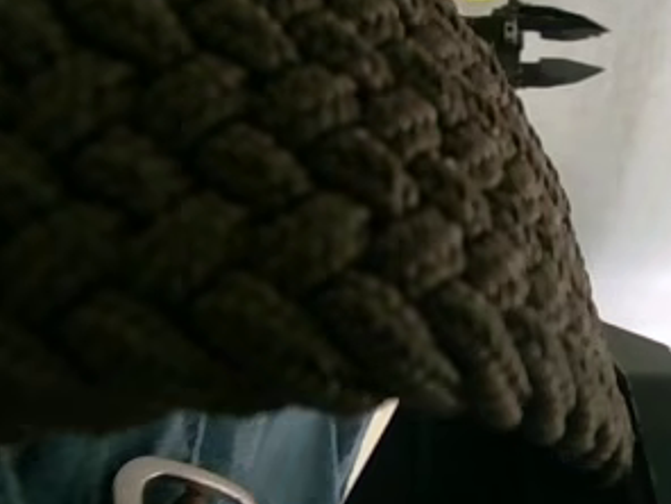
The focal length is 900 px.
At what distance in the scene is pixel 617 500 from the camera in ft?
0.196

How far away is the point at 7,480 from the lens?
0.459 ft

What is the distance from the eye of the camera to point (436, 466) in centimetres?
6.5

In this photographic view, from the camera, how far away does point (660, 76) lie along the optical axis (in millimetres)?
894

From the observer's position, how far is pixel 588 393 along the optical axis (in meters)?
0.058

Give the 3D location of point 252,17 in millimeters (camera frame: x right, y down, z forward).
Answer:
(-5, -15, 60)

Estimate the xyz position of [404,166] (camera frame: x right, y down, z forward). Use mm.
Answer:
(5, -6, 59)

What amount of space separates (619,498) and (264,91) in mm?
36

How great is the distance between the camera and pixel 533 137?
2.75 inches

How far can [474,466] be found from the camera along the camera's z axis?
65 millimetres

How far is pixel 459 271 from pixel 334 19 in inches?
0.75

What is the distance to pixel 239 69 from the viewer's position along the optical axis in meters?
0.059

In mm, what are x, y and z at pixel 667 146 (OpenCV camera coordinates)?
(372, -121, 976)

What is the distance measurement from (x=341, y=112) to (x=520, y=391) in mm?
21

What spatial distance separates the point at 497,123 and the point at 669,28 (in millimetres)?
858

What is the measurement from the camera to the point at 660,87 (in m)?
0.906
